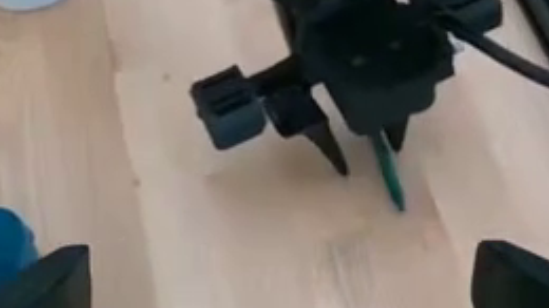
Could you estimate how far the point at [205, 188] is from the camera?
452 mm

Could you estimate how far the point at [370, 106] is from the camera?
339 mm

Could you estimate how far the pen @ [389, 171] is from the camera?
448 mm

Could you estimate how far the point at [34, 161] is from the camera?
462 mm

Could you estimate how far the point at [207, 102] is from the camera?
378 mm

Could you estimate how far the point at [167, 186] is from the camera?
453 mm

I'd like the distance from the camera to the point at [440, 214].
442 mm

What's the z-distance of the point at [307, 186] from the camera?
451 mm

